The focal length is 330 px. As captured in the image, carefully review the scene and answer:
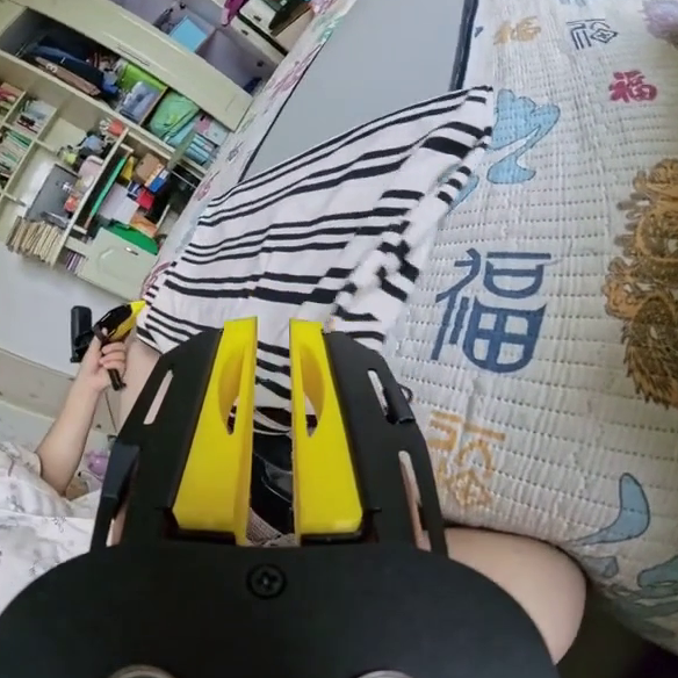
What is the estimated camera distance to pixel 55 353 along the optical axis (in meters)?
2.351

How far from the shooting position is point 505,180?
0.258 metres

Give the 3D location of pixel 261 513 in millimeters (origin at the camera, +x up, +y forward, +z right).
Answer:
(-314, 527, -126)

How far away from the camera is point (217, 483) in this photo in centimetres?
6.3

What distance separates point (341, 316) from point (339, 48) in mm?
743

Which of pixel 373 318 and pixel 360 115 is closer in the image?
pixel 373 318

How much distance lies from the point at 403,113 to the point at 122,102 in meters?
2.895

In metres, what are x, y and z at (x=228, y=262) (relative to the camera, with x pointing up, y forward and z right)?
(0.126, 0.508, -0.181)

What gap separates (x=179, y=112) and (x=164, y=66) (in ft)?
1.434

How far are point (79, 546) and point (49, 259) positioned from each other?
2.580 m

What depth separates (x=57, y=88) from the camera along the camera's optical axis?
4.724 feet

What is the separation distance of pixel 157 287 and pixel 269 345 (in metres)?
0.594

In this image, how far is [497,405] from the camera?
212 mm

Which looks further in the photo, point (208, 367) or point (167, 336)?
point (167, 336)

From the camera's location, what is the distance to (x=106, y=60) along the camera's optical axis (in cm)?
168.9

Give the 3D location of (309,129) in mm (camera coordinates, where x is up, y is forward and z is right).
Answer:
(370, 508, -38)

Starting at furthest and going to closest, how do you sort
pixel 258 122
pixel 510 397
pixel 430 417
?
1. pixel 258 122
2. pixel 430 417
3. pixel 510 397

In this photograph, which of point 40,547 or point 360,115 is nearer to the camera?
point 40,547

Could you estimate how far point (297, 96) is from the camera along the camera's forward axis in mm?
634

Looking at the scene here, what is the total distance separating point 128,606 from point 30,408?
8.885 feet

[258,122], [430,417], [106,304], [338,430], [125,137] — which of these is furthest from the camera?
[106,304]

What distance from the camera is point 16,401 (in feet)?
5.126

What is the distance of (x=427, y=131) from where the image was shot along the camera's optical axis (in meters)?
0.313
